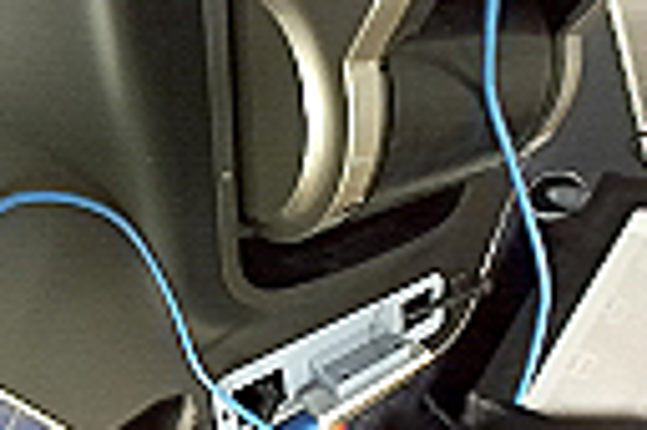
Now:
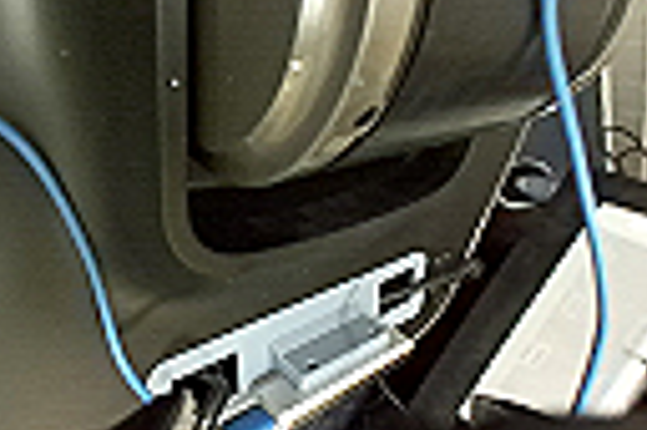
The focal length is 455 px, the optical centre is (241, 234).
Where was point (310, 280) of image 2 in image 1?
[339, 305]
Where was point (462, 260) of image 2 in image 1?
[478, 278]
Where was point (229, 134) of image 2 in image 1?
[266, 207]
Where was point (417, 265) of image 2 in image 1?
[434, 285]
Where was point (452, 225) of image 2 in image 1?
[463, 249]
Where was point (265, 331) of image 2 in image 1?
[305, 348]
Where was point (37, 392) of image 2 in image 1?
[135, 401]
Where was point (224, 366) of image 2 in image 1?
[272, 379]
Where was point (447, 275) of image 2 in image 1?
[466, 292]
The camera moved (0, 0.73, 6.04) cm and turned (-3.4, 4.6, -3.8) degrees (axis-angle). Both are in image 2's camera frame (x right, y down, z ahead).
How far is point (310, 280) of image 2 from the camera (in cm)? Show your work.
Same point in image 1: (339, 305)
Lens distortion: small
Without the rotation = (339, 305) rotated by (3.4, -4.6, 3.8) degrees = (297, 282)
Parallax in x = 297 - 310 = -13 px
Pixels from centre = 297 - 241 = 56 px
Depth = (focal length × move right - pixels from centre × move ahead) / parallax = (455 × 0 - 56 × 6.04) / (-13) = (0 - 338.24) / (-13) = -338.24 / (-13) = 26.0 cm
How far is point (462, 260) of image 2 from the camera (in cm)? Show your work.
Same point in image 1: (478, 278)
Lens distortion: small
Without the rotation = (478, 278) rotated by (3.4, -4.6, 3.8) degrees = (430, 264)
Parallax in x = 430 - 462 = -32 px
Pixels from centre = 430 - 241 = 189 px
Depth = (focal length × move right - pixels from centre × move ahead) / parallax = (455 × 0 - 189 × 6.04) / (-32) = (0 - 1141.56) / (-32) = -1141.56 / (-32) = 35.7 cm
